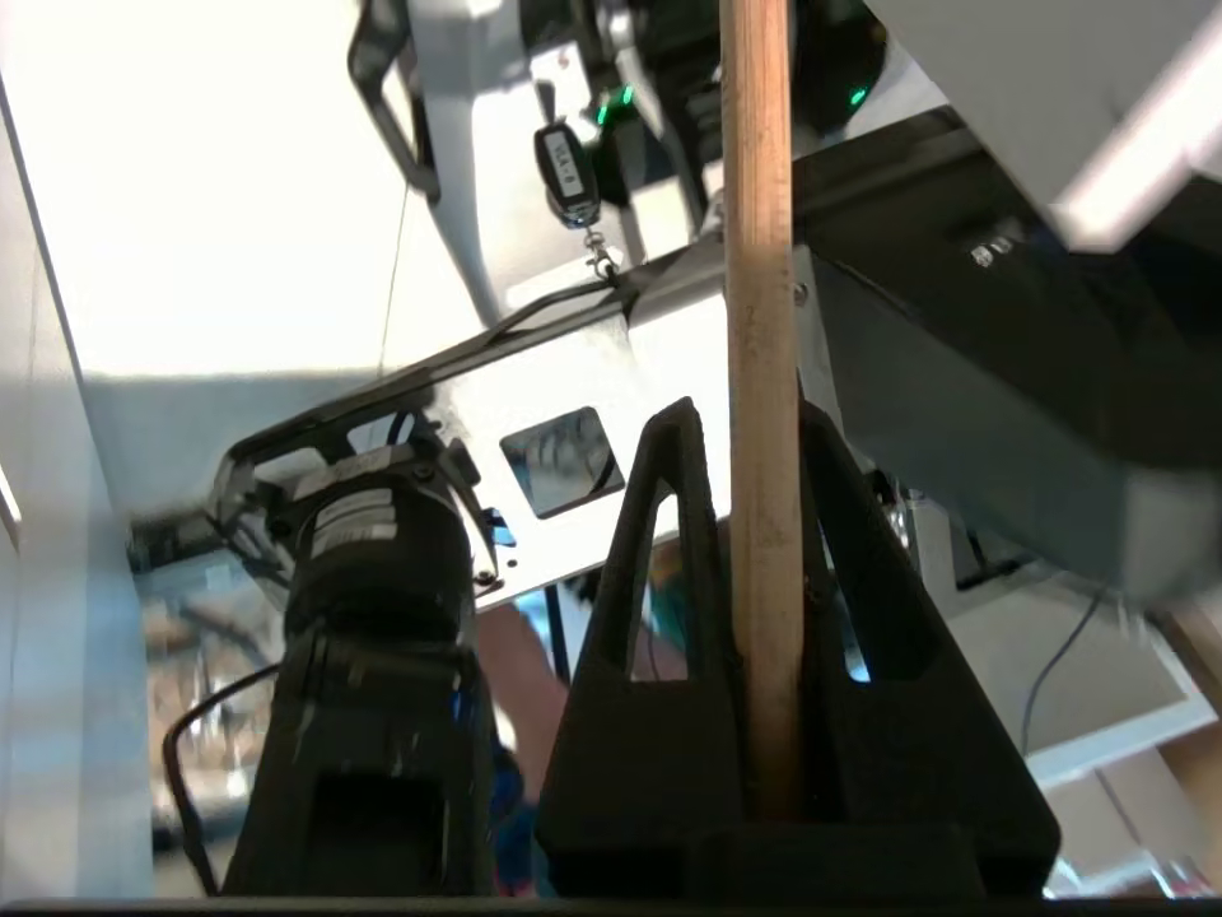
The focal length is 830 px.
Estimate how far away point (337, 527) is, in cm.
37.6
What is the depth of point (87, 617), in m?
0.881
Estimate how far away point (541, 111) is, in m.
0.677
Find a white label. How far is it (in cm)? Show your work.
Pixel: (563, 161)
Opposite edges: (553, 133), (574, 196)
Size in the image = √((574 − 553)² + (196 − 133)²) = 66 px
Physical size ≈ 3.8 cm
Depth = focal length × physical size / size in the image = 830 × 3.8 / 66 = 47.8 cm
